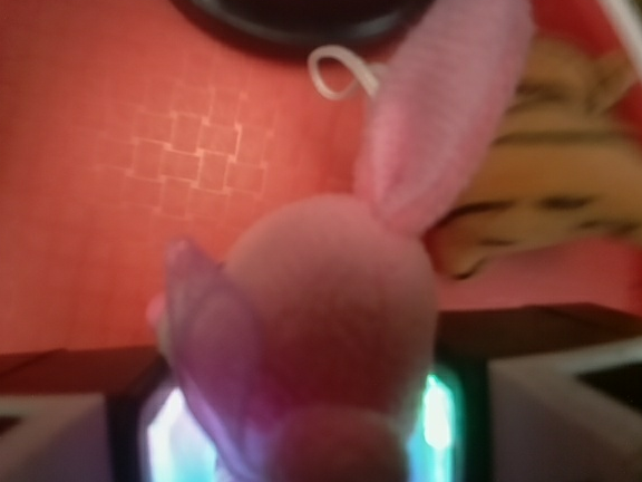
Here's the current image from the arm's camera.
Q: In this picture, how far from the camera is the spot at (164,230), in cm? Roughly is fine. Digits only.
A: 10
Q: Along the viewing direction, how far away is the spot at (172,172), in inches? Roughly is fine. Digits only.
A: 4
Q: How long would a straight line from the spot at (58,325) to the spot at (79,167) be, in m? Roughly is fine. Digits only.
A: 0.04
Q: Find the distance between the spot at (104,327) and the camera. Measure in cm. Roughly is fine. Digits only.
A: 9
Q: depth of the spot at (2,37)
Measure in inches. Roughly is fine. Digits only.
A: 3
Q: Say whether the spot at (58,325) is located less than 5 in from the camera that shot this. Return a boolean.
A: true
